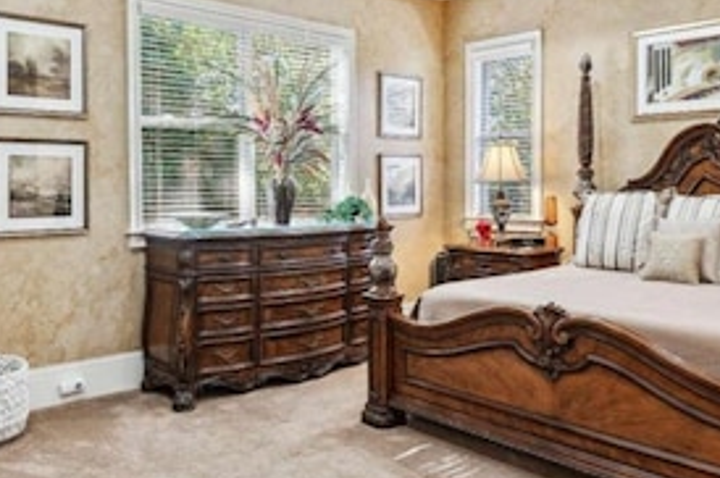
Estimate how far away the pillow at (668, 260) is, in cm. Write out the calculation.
Edges: (640, 270), (701, 270)
True size ≈ 32.1 cm
Size in pixels = 701 - 640 = 61 px
Focal length ≈ 700 px
Distance = focal length × true size / size in pixels = 700 × 32.1 / 61 = 368.4 cm
